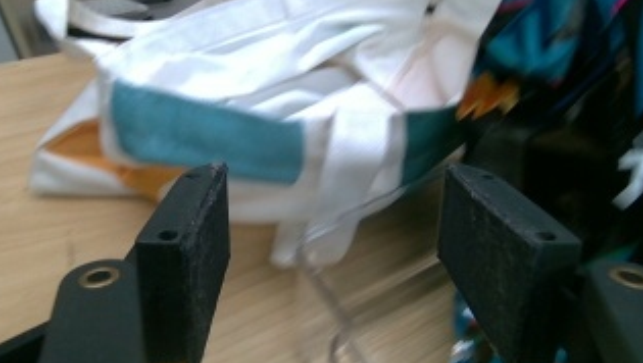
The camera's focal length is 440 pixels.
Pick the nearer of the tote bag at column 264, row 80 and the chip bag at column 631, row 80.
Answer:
the chip bag
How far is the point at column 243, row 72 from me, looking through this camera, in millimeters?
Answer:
I'd estimate 359 mm.
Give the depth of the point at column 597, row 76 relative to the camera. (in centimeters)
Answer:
Roughly 15.5 cm.
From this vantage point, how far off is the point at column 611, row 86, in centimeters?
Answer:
It's roughly 15.3 cm from the lens.
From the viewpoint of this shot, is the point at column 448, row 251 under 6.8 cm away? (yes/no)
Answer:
No
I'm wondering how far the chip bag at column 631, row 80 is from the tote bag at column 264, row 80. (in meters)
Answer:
They're about 0.260 m apart.
